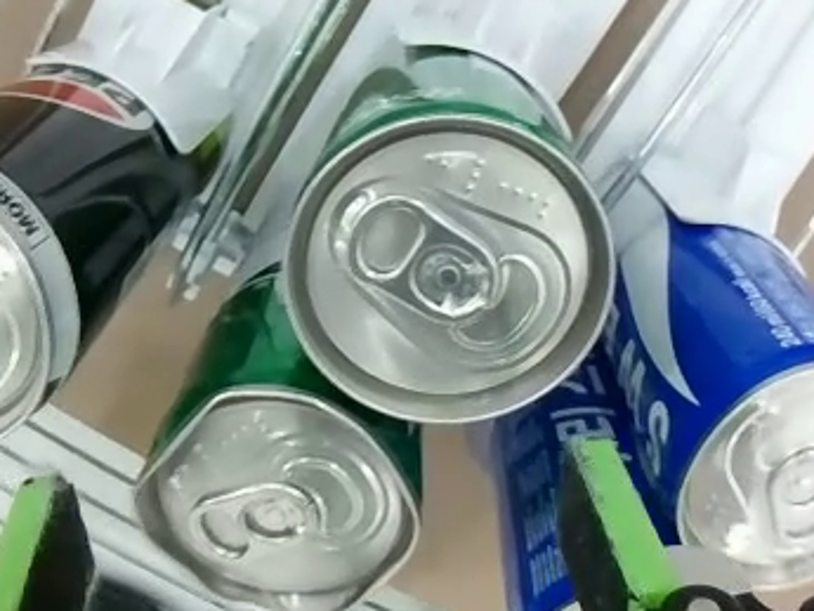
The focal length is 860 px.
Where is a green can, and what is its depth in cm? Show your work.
Position in the image: (447, 260)
Opposite edges: (315, 173), (602, 322)
Span in pixels = sqrt((602 - 315)^2 + (322 - 173)^2) = 323 px
Actual span ≈ 5.0 cm
Depth = focal length * actual span / span in pixels = 860 * 5.0 / 323 = 13.3 cm
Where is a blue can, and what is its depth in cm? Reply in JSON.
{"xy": [777, 430], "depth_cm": 13.7}
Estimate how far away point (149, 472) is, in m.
0.142
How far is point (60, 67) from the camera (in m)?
0.188
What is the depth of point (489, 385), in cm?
13.3
